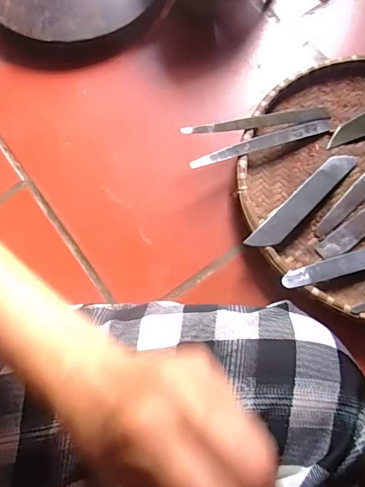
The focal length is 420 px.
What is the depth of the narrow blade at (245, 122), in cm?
50.8
